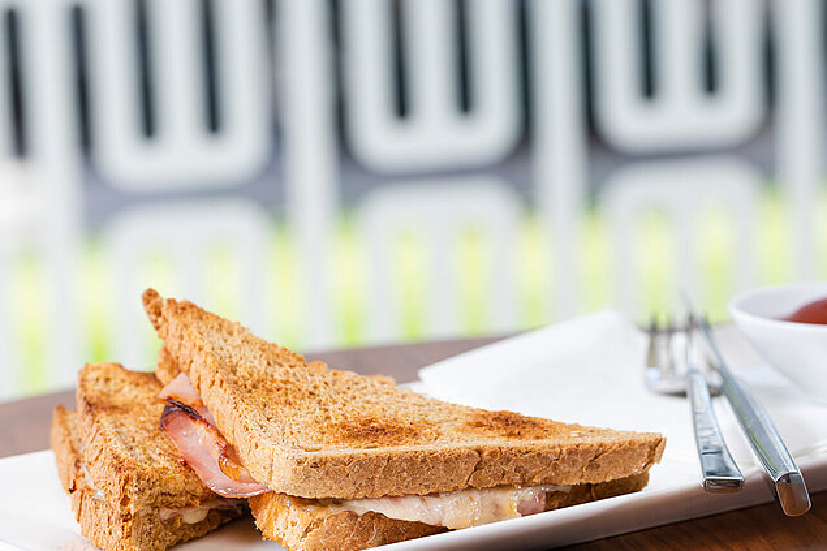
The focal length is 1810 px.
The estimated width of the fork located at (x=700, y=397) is 2.0 cm.
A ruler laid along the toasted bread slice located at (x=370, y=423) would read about 15.4 cm.
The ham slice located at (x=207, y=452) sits 56.9 cm from the camera.
